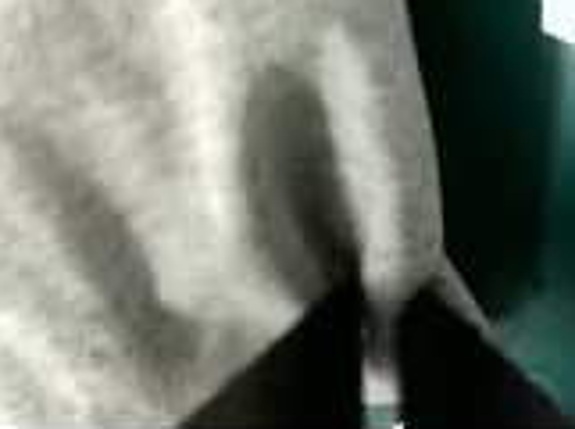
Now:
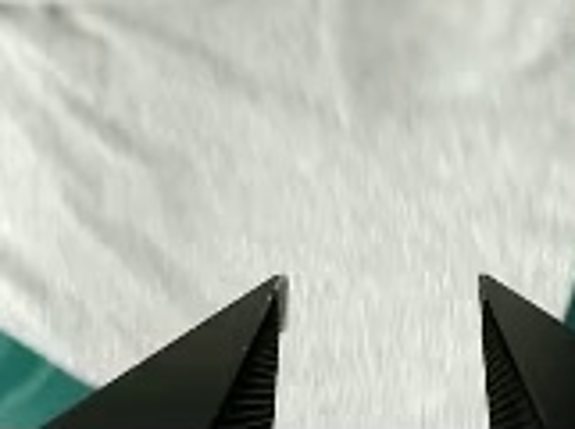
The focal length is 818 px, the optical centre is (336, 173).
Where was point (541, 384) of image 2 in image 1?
on the gripper
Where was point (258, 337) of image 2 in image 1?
on the gripper
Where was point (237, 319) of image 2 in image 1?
on the gripper
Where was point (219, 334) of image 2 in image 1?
on the gripper
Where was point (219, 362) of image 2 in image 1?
on the gripper
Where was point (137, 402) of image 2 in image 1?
on the gripper
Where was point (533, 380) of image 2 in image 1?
on the gripper
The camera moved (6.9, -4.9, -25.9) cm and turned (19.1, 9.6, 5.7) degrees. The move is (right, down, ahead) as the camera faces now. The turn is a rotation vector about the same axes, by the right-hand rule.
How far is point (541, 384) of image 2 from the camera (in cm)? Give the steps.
Match in image 1: it moves with the camera, so can't triangulate
Depth by eye ≈ 12.1 cm
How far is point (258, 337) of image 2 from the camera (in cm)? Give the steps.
Match in image 1: it moves with the camera, so can't triangulate
Depth by eye ≈ 14.2 cm
